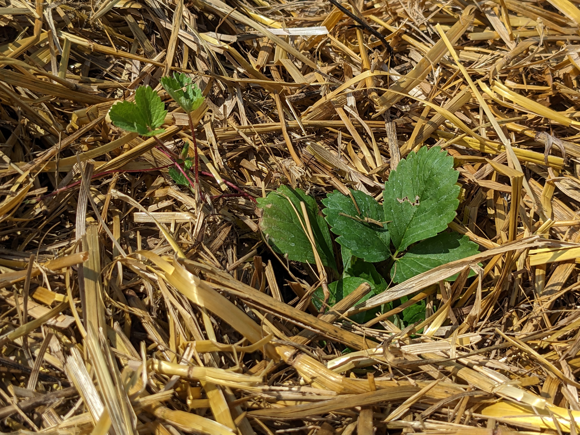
far object pixel (308, 39) vs the young strawberry seedling at (376, 227): pixel (308, 39)
lens-to-red stem at (100, 175) distance (inches): 12.3
the young strawberry seedling at (376, 227) / the green leaflet at (420, 196) distance (inches): 1.1
